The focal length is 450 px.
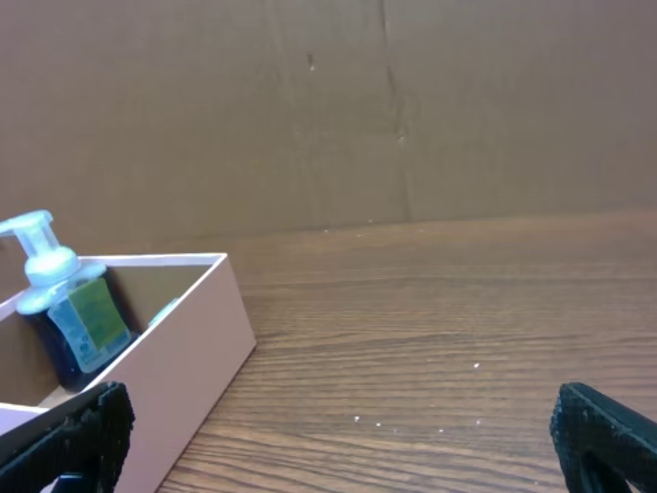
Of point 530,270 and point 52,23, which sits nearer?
point 530,270

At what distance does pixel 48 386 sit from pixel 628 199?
0.683 metres

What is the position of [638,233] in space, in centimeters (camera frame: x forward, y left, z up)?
(49.8, -35.5, 1.5)

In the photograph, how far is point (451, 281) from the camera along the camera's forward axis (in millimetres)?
478

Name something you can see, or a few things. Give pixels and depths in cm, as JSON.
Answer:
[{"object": "brown cardboard wall", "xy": [382, 111], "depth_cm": 57.5}]

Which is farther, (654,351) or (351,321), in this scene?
(351,321)

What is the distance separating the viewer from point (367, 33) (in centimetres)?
53.5

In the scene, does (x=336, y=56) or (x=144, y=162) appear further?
(x=144, y=162)

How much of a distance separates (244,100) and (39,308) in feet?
1.210

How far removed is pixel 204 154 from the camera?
0.675 metres

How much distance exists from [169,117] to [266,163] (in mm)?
162

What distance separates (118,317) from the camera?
0.451 m

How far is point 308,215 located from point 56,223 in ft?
1.641

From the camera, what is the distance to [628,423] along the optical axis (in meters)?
0.072

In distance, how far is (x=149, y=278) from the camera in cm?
44.7

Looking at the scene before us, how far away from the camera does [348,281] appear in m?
0.520

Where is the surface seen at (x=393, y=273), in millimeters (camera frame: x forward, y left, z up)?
(520, -76, -31)

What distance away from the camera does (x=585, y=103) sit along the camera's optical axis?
50.5 centimetres
